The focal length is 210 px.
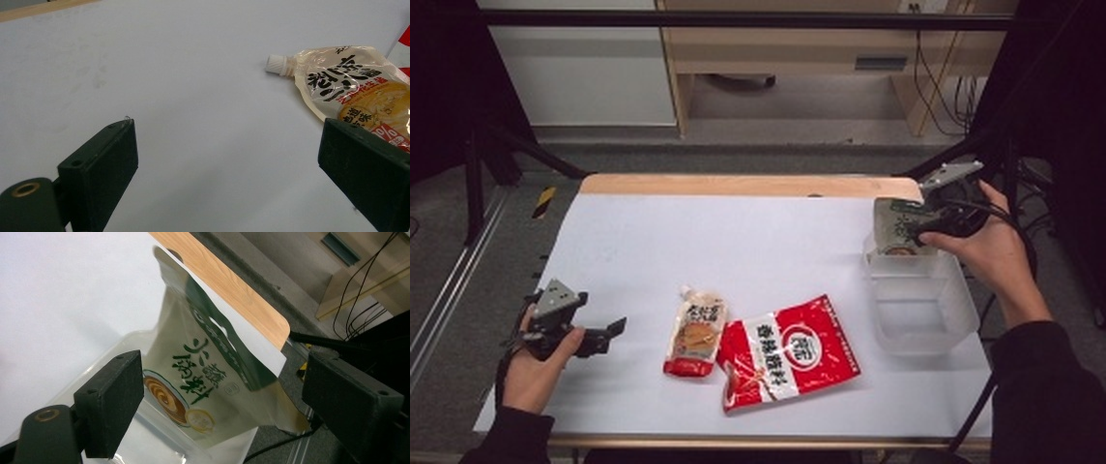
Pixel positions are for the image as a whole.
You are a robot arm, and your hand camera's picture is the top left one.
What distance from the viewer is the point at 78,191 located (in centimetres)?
6.0

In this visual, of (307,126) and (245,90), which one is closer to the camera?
(307,126)

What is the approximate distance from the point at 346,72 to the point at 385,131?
0.228 feet

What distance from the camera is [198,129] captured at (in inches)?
6.93

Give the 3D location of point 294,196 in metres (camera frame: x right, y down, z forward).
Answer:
(0.061, 0.055, 0.143)

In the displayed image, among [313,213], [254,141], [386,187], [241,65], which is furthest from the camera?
[241,65]

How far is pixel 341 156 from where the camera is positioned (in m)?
0.082

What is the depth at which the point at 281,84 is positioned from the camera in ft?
0.682

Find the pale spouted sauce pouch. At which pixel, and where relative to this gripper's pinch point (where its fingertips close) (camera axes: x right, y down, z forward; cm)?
(348, 87), offset (11.8, -3.3, 7.2)

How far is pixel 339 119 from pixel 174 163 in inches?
5.47

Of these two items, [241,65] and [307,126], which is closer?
[307,126]

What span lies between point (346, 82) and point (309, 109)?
0.043m

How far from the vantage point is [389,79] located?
179 mm

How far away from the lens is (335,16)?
0.952ft

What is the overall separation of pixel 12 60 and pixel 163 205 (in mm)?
240

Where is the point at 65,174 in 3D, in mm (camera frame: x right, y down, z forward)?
(-40, 17, 59)

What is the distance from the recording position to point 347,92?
0.181 metres

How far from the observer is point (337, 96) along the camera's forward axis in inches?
7.17
